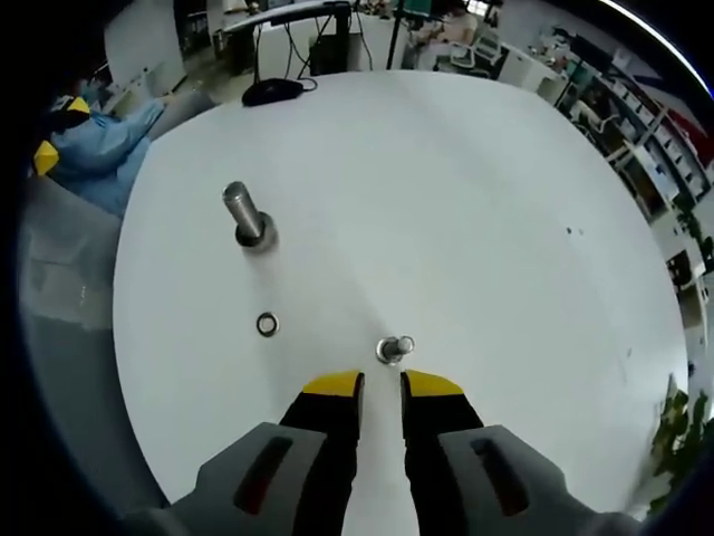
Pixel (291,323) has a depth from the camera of 0.168 m.
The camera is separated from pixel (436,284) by 0.192 m.
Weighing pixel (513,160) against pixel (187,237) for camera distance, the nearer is pixel (187,237).
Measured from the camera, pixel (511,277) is 0.201 m away.
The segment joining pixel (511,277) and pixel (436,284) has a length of 0.082 m.
